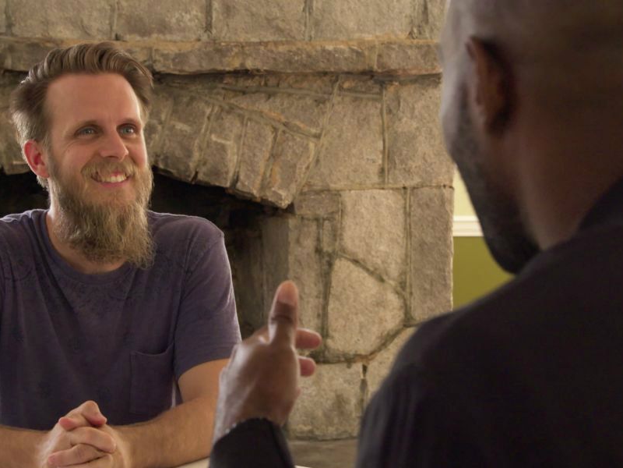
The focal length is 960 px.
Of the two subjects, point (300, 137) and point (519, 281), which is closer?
point (519, 281)

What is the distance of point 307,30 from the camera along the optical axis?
3.11 meters

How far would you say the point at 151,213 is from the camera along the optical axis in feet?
6.42

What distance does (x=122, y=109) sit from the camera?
1867 millimetres

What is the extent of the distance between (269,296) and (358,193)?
0.50 metres

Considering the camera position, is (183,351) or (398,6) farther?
(398,6)

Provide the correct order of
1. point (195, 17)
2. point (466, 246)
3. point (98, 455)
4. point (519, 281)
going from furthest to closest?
point (466, 246), point (195, 17), point (98, 455), point (519, 281)

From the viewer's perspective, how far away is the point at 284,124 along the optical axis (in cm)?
315

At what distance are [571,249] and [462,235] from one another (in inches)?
163

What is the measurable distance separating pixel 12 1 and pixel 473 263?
261 centimetres

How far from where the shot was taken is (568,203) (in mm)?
660

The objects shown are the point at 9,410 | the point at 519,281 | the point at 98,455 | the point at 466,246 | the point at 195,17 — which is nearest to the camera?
the point at 519,281

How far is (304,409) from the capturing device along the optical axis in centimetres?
333

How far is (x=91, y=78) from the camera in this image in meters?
1.88

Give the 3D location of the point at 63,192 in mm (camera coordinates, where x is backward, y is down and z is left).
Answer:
(-1878, -83, 491)

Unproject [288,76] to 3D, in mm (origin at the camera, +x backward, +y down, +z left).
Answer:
(-3120, -515, 75)

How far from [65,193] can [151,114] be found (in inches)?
47.5

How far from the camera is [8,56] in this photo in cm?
284

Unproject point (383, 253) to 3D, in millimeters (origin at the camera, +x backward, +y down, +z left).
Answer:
(-3301, 66, -248)

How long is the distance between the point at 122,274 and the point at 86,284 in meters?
0.07

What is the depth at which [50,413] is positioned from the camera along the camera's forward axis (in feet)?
5.58

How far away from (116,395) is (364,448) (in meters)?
1.22

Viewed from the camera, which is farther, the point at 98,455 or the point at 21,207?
the point at 21,207
